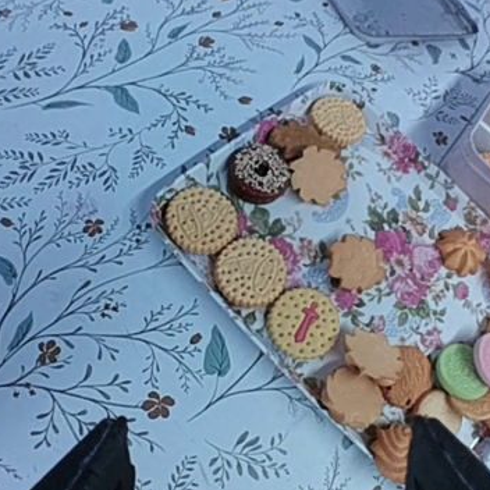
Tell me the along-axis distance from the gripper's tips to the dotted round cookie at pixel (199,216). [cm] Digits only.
21.9
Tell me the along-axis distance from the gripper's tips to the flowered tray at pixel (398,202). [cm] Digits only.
27.3
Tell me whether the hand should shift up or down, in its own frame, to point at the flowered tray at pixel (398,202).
down
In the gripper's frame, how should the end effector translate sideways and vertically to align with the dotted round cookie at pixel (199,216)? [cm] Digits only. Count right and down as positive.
[-4.7, 5.6]
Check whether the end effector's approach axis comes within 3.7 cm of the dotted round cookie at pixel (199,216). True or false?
false
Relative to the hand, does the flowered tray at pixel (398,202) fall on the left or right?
right
